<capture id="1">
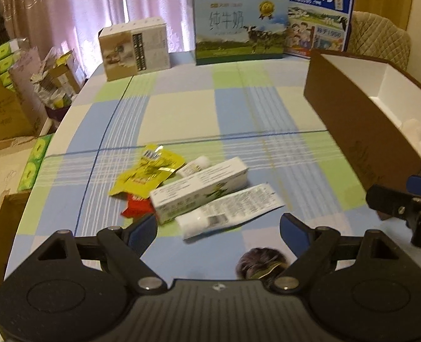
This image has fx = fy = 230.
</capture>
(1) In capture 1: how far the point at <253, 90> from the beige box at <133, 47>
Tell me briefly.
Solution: About 0.318 m.
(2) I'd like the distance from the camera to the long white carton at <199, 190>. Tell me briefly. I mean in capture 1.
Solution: It's about 0.267 m away.
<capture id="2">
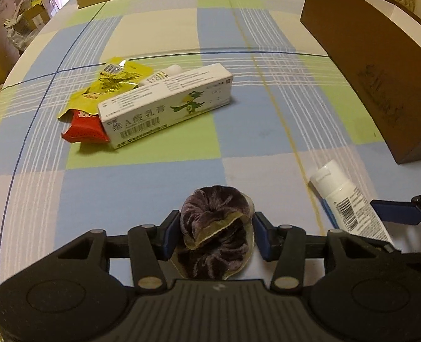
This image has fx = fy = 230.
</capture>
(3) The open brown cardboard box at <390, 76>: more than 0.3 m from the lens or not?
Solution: nope
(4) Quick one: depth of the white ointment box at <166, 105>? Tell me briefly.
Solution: That's 0.189 m.
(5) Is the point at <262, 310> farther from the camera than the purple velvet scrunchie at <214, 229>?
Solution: nope
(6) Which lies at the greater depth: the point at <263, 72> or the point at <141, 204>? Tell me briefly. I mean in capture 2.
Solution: the point at <263, 72>
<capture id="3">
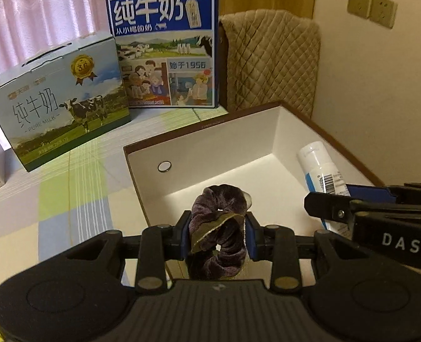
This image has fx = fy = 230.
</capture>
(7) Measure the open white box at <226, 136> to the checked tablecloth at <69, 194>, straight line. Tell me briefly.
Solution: Estimated: 0.287 m.
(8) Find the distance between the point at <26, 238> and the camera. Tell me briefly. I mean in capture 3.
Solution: Somewhere near 0.290 m.
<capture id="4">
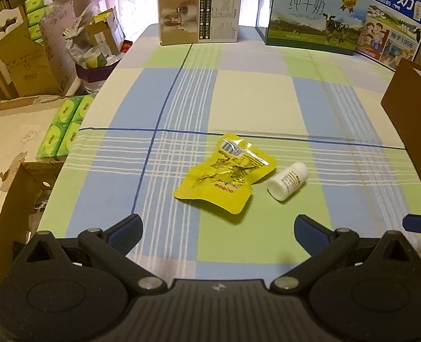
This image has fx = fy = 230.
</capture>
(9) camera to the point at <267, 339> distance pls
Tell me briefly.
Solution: It's roughly 0.041 m from the lens.
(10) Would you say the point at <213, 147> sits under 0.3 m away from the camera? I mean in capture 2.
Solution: yep
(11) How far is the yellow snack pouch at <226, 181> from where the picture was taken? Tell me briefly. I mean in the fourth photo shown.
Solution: Estimated at 0.238 m.
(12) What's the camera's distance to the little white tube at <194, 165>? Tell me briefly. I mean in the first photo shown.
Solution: Close to 0.309 m.
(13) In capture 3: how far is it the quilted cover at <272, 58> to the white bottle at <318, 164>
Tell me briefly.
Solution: Somewhere around 0.547 m.
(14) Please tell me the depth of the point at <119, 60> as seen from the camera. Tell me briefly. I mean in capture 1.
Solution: Around 0.518 m.
